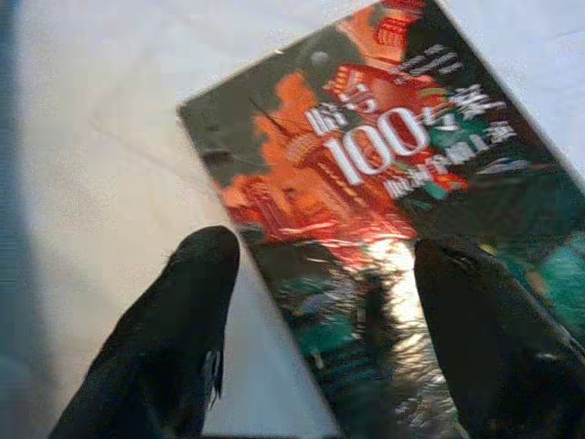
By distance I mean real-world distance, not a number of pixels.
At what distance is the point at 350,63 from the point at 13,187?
0.17 metres

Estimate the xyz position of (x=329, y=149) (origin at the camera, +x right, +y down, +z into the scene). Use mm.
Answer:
(15, -31, 164)

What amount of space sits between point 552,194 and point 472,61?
71 millimetres

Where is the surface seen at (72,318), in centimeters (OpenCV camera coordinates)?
(-9.5, 4.1, 15.7)

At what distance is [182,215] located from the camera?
16.6 centimetres

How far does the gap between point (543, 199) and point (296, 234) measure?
0.338 ft

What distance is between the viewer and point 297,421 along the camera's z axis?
13.4 cm

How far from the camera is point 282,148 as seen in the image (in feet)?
0.54

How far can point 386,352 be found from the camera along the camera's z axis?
135mm

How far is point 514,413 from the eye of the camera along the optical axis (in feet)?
0.20

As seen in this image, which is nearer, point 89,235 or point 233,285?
point 233,285

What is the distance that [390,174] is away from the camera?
6.30 inches

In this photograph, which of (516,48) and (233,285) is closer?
(233,285)

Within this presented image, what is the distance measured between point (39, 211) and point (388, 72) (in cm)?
17.4

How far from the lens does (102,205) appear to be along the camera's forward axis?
0.17 metres

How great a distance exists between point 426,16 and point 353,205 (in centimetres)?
10.5

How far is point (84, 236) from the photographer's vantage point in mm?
166

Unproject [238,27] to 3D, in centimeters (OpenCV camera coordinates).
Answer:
(-2.9, -9.8, 18.8)

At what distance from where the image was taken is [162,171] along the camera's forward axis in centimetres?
17.2

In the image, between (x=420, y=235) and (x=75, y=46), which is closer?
(x=420, y=235)

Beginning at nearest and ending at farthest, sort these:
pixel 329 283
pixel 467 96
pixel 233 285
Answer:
pixel 233 285 < pixel 329 283 < pixel 467 96

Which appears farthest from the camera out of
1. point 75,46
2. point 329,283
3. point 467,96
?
point 75,46

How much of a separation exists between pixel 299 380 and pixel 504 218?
0.10 m
